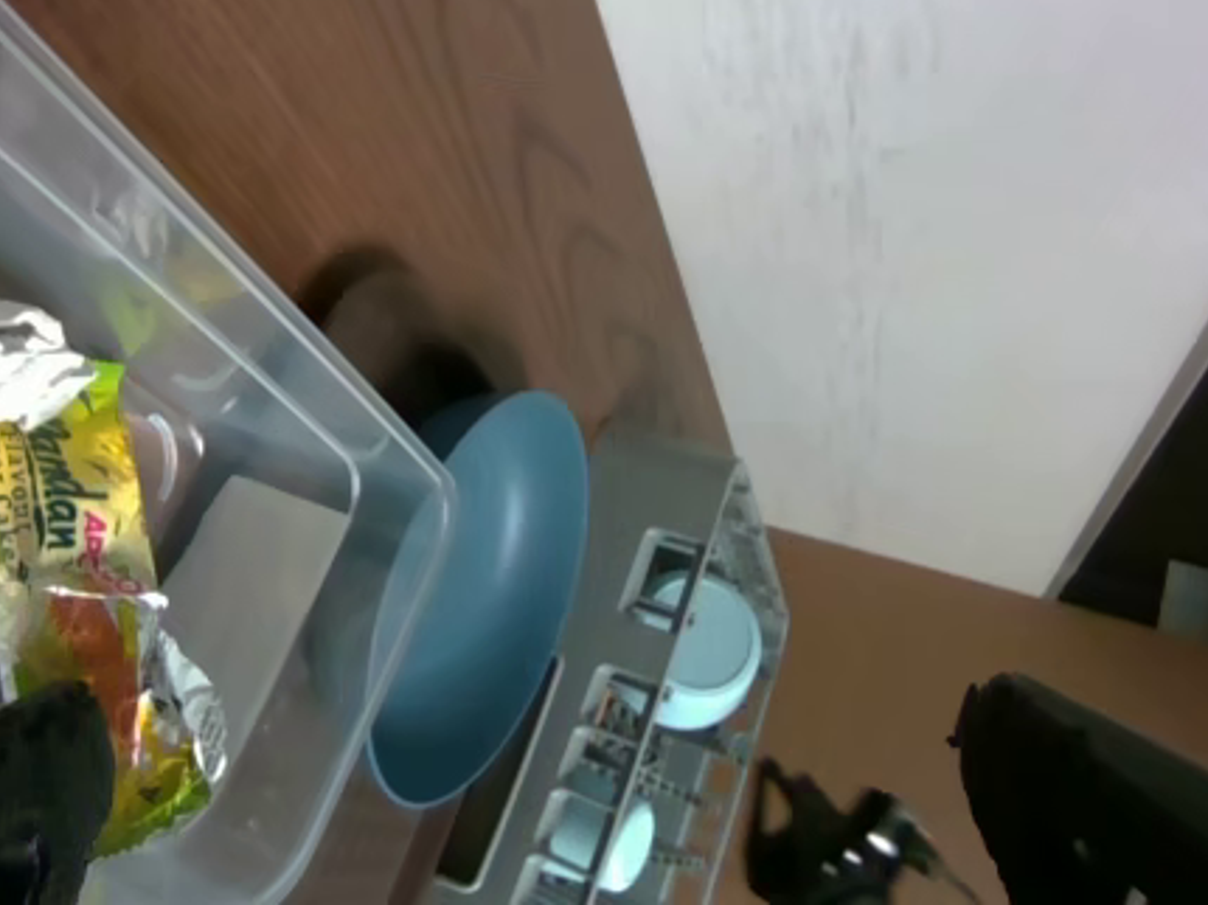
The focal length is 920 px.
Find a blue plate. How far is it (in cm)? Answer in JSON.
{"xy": [512, 442], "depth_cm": 47.7}
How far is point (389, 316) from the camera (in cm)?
39.5
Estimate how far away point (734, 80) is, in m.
0.533
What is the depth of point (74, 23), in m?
0.249
